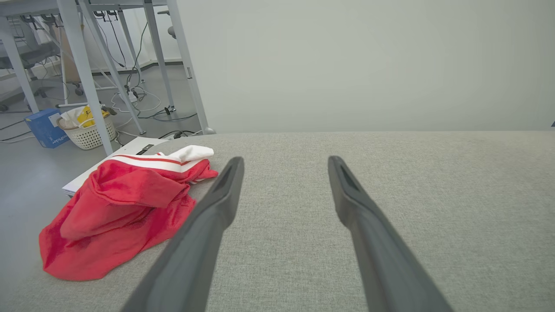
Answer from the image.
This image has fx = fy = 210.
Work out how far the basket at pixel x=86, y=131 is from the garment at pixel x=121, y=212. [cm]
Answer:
roughly 128 cm
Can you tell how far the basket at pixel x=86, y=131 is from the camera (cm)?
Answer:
I'd estimate 113 cm.
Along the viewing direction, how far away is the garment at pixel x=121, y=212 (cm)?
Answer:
The garment at pixel x=121, y=212 sits about 22 cm away.
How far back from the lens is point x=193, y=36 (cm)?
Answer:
Roughly 59 cm from the viewpoint.
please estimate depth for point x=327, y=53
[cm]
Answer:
Somewhere near 58 cm.
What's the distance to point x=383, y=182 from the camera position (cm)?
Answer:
It's roughly 31 cm from the lens.
